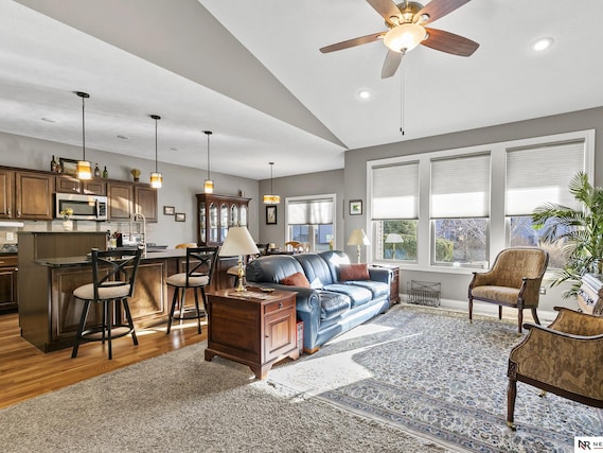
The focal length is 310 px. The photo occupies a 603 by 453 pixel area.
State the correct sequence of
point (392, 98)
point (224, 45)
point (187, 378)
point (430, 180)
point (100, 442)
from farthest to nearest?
point (430, 180) > point (392, 98) > point (224, 45) > point (187, 378) > point (100, 442)

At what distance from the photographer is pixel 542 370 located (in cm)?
190

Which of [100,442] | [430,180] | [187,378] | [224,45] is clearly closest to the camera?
[100,442]

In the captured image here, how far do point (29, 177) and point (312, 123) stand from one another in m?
4.54

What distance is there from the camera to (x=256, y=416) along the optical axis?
208 centimetres

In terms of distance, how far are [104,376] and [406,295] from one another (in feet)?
14.7

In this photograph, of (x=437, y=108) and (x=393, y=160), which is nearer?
(x=437, y=108)

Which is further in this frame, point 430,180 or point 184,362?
point 430,180

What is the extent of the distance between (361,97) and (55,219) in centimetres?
534

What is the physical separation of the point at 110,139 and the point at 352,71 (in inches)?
160

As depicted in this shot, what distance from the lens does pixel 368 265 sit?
17.1 ft

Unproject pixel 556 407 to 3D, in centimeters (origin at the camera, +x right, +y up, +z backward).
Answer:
(180, -128, -222)

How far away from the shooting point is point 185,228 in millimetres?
7299

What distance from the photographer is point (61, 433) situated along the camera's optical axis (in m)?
1.89

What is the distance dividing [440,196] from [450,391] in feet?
11.3

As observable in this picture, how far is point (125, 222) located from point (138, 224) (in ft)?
0.81

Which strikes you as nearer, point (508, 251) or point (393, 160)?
point (508, 251)

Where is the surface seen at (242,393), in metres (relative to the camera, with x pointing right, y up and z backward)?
(-0.45, -1.27, -2.38)

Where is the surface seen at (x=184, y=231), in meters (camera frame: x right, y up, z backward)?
(-2.74, -0.13, -7.28)

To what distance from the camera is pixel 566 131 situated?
4.21 meters

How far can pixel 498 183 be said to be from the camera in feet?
15.2

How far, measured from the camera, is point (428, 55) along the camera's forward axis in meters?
3.55

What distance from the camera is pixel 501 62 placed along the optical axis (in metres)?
3.49
